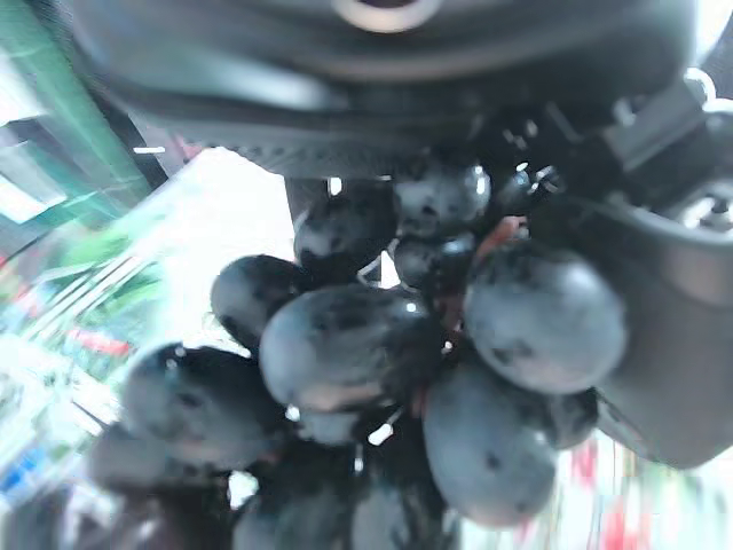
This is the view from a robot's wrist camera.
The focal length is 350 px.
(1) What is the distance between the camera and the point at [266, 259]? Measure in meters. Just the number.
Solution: 0.083
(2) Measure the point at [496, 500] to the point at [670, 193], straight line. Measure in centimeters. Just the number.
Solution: 7.6
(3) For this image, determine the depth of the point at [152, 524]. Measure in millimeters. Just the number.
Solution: 78
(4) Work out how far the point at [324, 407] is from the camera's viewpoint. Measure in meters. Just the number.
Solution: 0.070
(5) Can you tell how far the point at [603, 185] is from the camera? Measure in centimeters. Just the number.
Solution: 6.9
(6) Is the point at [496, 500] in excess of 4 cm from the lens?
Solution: yes
